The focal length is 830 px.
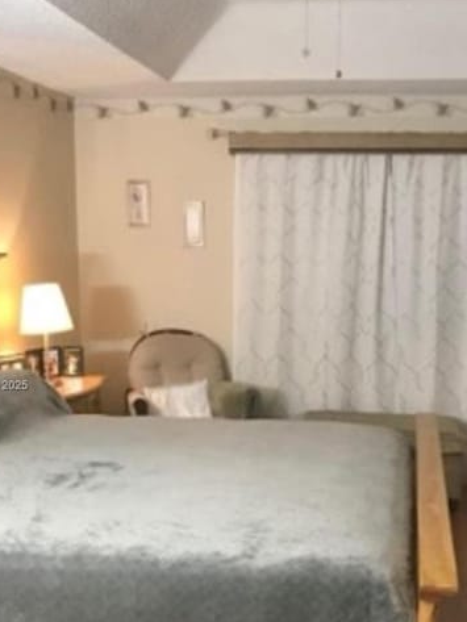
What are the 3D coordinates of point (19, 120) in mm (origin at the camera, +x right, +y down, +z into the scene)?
(-1182, -1046, 4786)

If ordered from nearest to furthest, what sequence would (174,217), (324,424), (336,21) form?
(324,424), (336,21), (174,217)

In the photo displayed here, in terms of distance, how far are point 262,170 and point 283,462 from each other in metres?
2.76

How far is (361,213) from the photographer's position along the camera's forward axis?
524 cm

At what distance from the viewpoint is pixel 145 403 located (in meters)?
4.93

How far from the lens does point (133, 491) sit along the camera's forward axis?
103 inches

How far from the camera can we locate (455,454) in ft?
15.0

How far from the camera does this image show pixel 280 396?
5350mm

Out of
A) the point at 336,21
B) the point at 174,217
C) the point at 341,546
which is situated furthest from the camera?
the point at 174,217

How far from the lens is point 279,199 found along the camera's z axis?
5.31 metres

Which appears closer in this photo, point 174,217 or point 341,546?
point 341,546

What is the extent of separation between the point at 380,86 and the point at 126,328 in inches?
87.6

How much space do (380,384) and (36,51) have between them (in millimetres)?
2749

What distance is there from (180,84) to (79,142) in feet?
3.08

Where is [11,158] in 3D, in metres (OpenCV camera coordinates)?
(-1.21, -0.82, 4.70)

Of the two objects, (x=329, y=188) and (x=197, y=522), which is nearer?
(x=197, y=522)

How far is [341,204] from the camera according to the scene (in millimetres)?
5244

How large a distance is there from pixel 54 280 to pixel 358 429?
2.47 metres

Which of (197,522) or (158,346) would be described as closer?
(197,522)

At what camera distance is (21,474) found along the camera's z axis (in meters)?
2.81

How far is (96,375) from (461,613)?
2.86 meters

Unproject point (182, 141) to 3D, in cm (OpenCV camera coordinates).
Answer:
(-32, -108, 546)

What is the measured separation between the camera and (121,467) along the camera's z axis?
2.91 m
